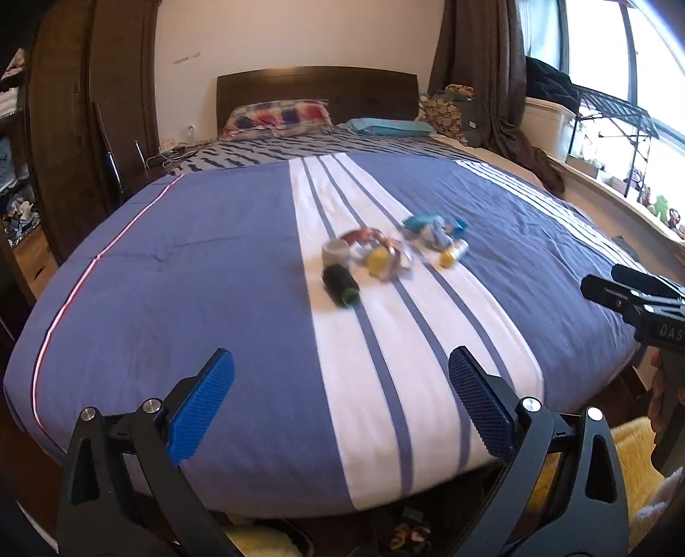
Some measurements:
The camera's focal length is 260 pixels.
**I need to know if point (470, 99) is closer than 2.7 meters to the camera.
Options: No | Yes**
Yes

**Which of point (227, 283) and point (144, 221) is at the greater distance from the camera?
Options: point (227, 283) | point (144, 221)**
point (144, 221)

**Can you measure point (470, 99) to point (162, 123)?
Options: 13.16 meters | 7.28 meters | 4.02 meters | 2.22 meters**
2.22 meters

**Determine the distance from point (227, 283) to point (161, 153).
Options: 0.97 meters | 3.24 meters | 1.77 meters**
1.77 meters

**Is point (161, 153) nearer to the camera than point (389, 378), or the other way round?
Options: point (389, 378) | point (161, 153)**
point (389, 378)

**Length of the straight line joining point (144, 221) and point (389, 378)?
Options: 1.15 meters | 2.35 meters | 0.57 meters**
0.57 meters

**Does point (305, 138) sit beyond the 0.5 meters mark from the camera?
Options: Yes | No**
Yes

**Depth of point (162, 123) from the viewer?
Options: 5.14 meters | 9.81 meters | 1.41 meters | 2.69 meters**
1.41 meters

